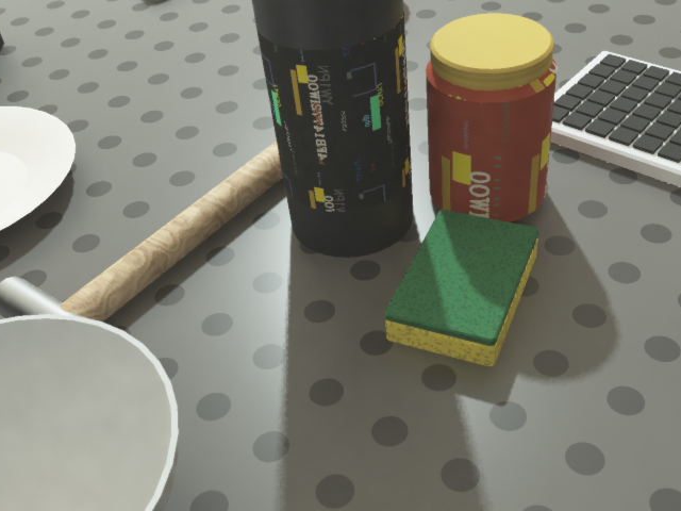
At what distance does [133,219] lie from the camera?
2.006 feet

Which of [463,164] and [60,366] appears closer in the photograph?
[60,366]

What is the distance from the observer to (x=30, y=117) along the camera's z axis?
701mm

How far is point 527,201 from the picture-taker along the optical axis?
0.554 m

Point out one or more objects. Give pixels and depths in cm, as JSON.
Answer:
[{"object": "sponge", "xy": [463, 286], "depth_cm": 49.1}, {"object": "jar", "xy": [490, 115], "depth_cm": 50.2}]

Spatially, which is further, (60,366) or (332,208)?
(332,208)

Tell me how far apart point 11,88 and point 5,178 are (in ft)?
0.518

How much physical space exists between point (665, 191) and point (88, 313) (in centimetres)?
40.0

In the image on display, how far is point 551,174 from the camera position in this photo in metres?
0.604

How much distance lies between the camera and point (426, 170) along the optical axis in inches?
24.49

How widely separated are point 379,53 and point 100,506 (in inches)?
11.30

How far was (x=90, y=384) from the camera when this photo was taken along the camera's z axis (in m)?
0.449

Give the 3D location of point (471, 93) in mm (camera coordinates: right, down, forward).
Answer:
(80, -99, 499)

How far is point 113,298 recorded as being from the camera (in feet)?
1.719

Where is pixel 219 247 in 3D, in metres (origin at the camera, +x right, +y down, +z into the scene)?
(-0.085, -0.006, 0.578)

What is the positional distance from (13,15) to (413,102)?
486 mm

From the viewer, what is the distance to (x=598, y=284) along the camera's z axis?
516 mm
